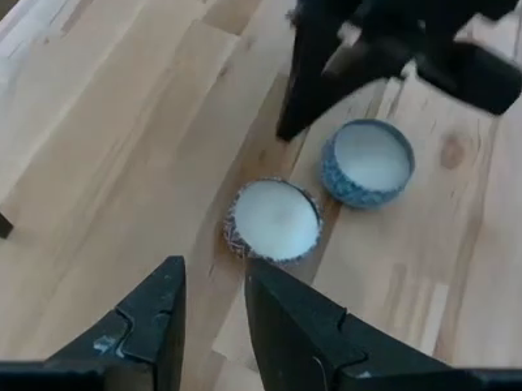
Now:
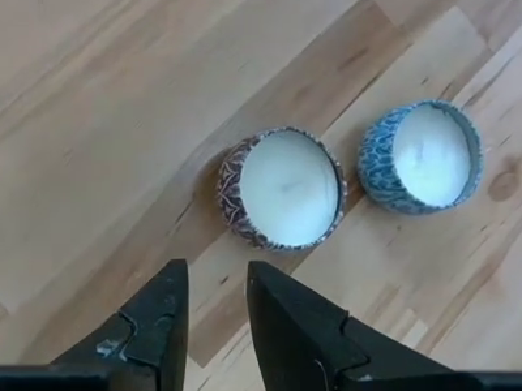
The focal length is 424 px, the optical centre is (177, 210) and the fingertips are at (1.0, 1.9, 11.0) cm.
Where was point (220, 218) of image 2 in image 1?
[237, 260]
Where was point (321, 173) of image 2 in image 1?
[295, 201]
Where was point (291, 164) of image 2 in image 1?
[272, 204]
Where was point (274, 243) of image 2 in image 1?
[280, 260]
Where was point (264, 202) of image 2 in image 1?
[262, 235]
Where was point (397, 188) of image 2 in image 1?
[355, 188]
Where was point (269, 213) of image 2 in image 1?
[269, 240]
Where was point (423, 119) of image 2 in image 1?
[354, 134]
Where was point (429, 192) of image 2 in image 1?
[382, 181]
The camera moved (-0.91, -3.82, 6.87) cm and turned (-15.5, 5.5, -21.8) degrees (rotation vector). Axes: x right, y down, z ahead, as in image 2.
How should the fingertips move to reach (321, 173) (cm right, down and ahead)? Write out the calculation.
In image 1: (295, 201)
Lens distortion: small
Without the rotation = (295, 201) rotated by (15.5, -5.5, 21.8) degrees = (272, 125)
Parallax in x = 272 - 321 = -49 px
Pixels from centre = 272 - 177 = 95 px
Depth = (focal length * move right - pixels from centre * move ahead) / parallax = (424 * (-0.91) - 95 * 6.87) / (-49) = (-385.84 - 652.65) / (-49) = -1038.49 / (-49) = 21.2 cm
Right of the camera = (x - centre x) * depth / focal length = (321 - 177) * 21.2 / 424 = 7.2 cm
Down from the camera = (y - centre y) * depth / focal length = (173 - 210) * 21.2 / 424 = -1.8 cm
From the fingertips = (right, down, depth) - fingertips = (7.2, -1.8, 21.2) - (1.0, 1.9, 11.0) = (6.2, -3.7, 10.2) cm
Would closing now pinch that exact spot? no
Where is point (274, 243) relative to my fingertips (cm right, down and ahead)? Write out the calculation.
In image 1: (280, 260)
Lens distortion: small
Without the rotation = (280, 260) rotated by (15.5, -5.5, 21.8) degrees = (234, 174)
Parallax in y = 174 - 243 = -69 px
Pixels from centre = 174 - 210 = -36 px
Depth = (focal length * move down - pixels from centre * move ahead) / parallax = (424 * (-3.82) - (-36) * 6.87) / (-69) = (-1619.68 - (-247.32)) / (-69) = -1372.36 / (-69) = 19.9 cm
Right of the camera = (x - centre x) * depth / focal length = (274 - 177) * 19.9 / 424 = 4.6 cm
Down from the camera = (y - centre y) * depth / focal length = (243 - 210) * 19.9 / 424 = 1.5 cm
From the fingertips = (right, down, depth) - fingertips = (4.6, 1.5, 19.9) - (1.0, 1.9, 11.0) = (3.6, -0.4, 8.9) cm
Would closing now pinch that exact spot? no
